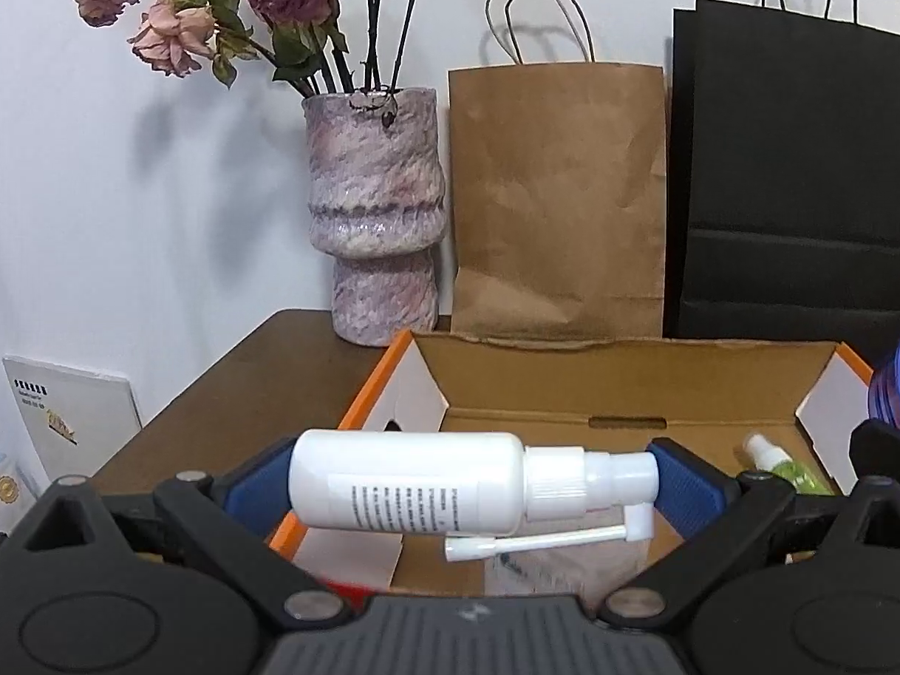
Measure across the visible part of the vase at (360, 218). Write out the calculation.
Real size: about 12.8 cm
Edges: (311, 221), (446, 214)
Size in pixels = sqrt((446 - 311)^2 + (221 - 214)^2) = 135 px
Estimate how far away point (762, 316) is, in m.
0.457
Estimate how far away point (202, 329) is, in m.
0.712
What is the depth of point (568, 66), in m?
0.470
